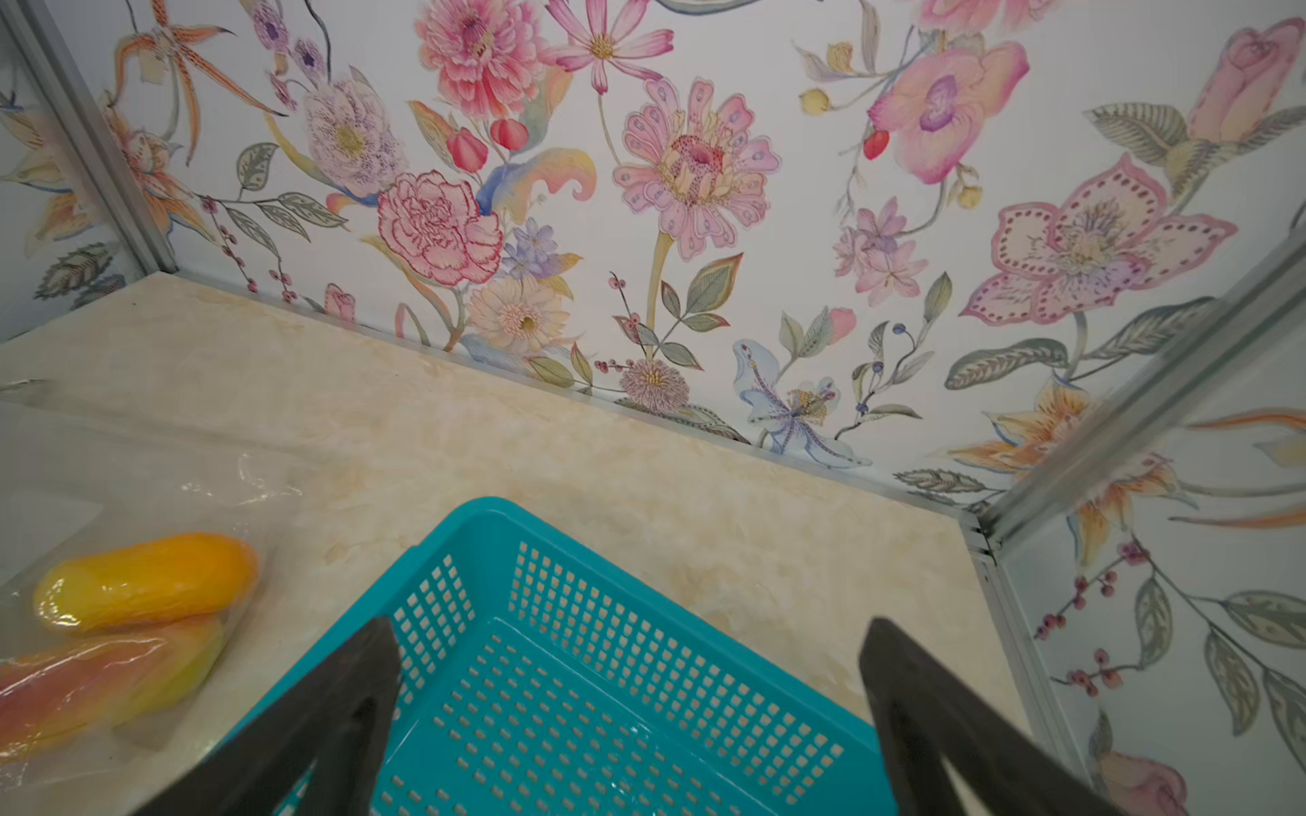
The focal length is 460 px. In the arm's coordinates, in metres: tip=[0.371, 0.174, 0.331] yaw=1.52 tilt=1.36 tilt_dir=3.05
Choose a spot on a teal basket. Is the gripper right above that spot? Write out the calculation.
Teal basket: pixel (578, 701)
Going straight down, the gripper lands: below the image
Offset right in the image: about 0.000 m
Offset up in the image: about 0.094 m
Image right, in the arm's axes = (cos(yaw), sin(yaw)) = (cos(1.52), sin(1.52)) = (0.051, 0.999)
Image up, in the arm's axes = (-sin(yaw), cos(yaw)) = (-0.999, 0.051)
Move = offset right * image right + offset up * image up = 0.000 * (0.051, 0.999) + 0.094 * (-0.999, 0.051) = (-0.094, 0.005) m
Target = tip + move = (0.371, 0.174) + (-0.094, 0.005) = (0.277, 0.179) m
Length of the move = sqrt((-0.094)^2 + 0.005^2) = 0.094 m
Lined up (within 0.02 m)? 0.094 >= 0.02, so no
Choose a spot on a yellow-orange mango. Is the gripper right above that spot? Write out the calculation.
Yellow-orange mango: pixel (156, 582)
Going straight down, the gripper lands: below the image
Offset right in the image: about -0.294 m
Offset up in the image: about 0.121 m
Image right, in the arm's axes = (cos(yaw), sin(yaw)) = (cos(1.52), sin(1.52)) = (0.051, 0.999)
Image up, in the arm's axes = (-sin(yaw), cos(yaw)) = (-0.999, 0.051)
Move = offset right * image right + offset up * image up = -0.294 * (0.051, 0.999) + 0.121 * (-0.999, 0.051) = (-0.136, -0.288) m
Target = tip + move = (0.371, 0.174) + (-0.136, -0.288) = (0.235, -0.114) m
Length of the move = sqrt((-0.136)^2 + (-0.288)^2) = 0.318 m
Lined up (within 0.02 m)? 0.318 >= 0.02, so no
